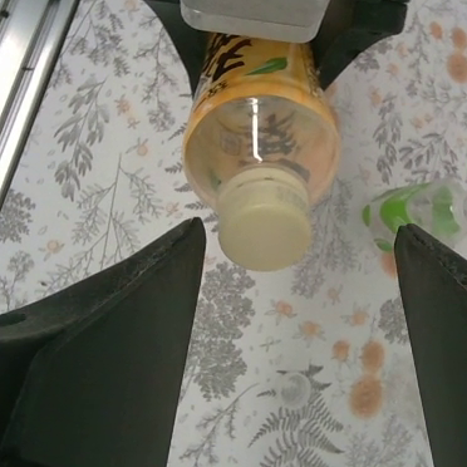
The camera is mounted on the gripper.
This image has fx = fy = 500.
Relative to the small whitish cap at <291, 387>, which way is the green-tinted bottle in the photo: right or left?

right

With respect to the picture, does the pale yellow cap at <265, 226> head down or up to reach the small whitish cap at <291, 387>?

down

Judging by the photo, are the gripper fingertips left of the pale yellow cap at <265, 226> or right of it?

right

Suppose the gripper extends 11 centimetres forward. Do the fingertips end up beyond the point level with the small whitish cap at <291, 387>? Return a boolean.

true

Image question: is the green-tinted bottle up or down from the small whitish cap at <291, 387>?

up

